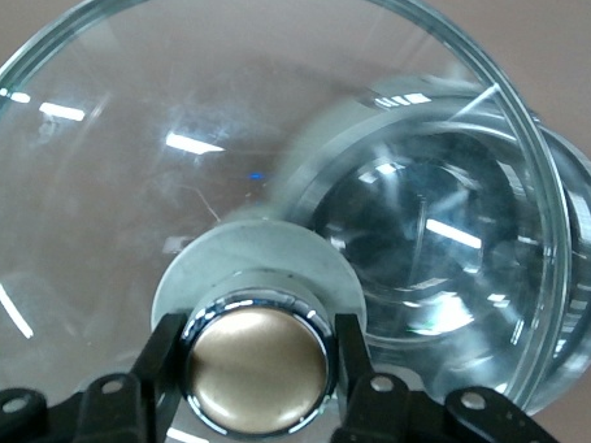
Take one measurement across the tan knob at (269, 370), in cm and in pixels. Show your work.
Physical size ≈ 3.7 cm
Edges: (188, 370), (326, 370)
Apparent size = 326 − 188 = 138 px
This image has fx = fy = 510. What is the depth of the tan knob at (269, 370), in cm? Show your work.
Distance = focal length × physical size ÷ apparent size = 510 × 3.7 ÷ 138 = 13.7 cm
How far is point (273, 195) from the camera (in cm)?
20.8
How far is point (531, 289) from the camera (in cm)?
20.3
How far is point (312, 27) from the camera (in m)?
0.362
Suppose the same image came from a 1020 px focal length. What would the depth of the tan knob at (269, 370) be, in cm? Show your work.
Distance = focal length × physical size ÷ apparent size = 1020 × 3.7 ÷ 138 = 27.3 cm
